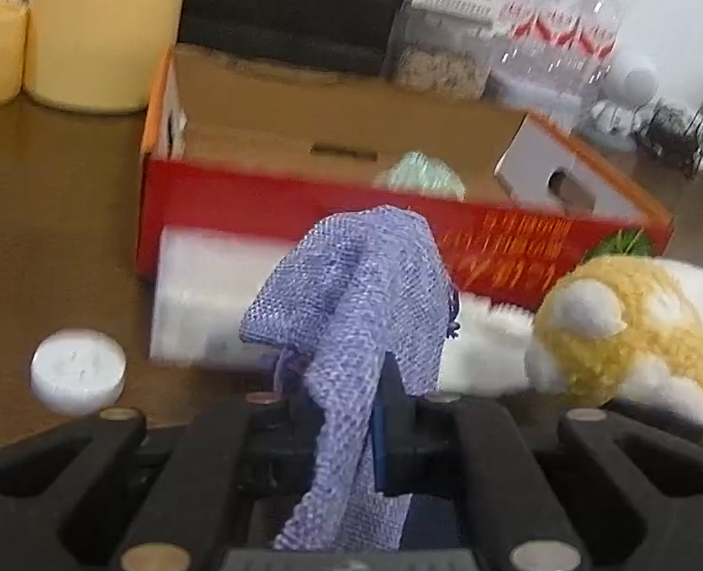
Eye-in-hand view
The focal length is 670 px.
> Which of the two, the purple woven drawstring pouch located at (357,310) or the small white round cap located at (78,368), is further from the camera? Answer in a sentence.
I think the small white round cap.
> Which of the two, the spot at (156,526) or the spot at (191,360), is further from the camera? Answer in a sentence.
I think the spot at (191,360).
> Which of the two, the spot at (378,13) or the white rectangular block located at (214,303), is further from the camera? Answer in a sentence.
I think the spot at (378,13).
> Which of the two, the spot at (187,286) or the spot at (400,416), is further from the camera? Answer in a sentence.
I think the spot at (187,286).
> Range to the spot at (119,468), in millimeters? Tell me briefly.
About 85 mm from the camera.
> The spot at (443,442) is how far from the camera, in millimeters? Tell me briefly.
102 mm, roughly.
